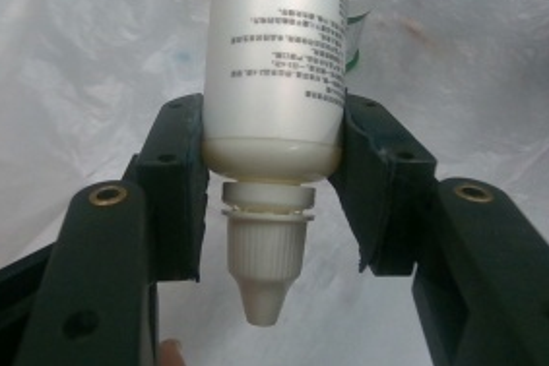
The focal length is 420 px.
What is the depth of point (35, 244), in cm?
19.0
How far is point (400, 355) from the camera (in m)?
0.17
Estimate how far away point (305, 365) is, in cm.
16.4
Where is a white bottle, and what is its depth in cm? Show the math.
Position in the image: (272, 90)
Opposite edges: (205, 122), (341, 126)
Size in pixels = √((341 − 205)² + (126 − 122)²) = 136 px
Real size ≈ 2.7 cm
Depth = focal length × real size ÷ size in pixels = 420 × 2.7 ÷ 136 = 8.3 cm
